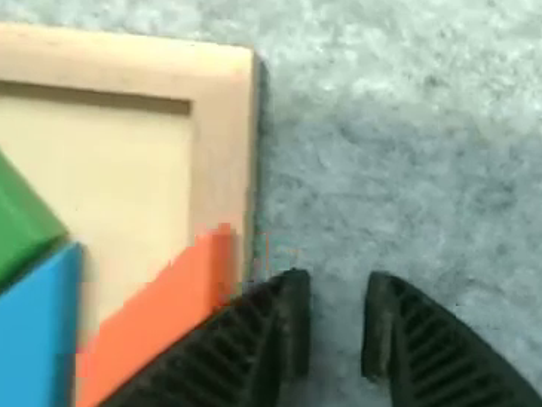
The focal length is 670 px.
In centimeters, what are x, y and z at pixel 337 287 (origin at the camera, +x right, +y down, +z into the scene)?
(1.2, 1.5, 12.4)

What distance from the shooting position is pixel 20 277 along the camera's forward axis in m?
0.12

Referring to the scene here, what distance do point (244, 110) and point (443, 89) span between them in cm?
3.5

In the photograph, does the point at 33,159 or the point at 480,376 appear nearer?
the point at 480,376

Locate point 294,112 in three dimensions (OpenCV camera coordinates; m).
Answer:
(0.004, -0.016, 0.119)

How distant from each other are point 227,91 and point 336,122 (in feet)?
0.07

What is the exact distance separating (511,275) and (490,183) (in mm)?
17

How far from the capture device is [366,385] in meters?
0.13

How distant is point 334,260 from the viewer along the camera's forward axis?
12.3cm

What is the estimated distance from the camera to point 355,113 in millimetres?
118

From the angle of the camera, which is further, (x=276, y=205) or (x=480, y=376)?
(x=276, y=205)

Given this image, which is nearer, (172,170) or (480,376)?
(480,376)

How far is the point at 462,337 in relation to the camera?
102mm

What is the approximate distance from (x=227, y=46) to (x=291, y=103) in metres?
0.02

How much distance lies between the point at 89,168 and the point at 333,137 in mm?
44

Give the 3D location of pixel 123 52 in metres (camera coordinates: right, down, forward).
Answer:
(-0.024, -0.025, 0.113)

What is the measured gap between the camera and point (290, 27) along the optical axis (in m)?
0.12

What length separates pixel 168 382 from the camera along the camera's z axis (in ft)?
0.32

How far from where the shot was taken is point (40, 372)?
0.406 ft

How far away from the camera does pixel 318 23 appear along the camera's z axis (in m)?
0.12

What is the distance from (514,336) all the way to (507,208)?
0.02 metres
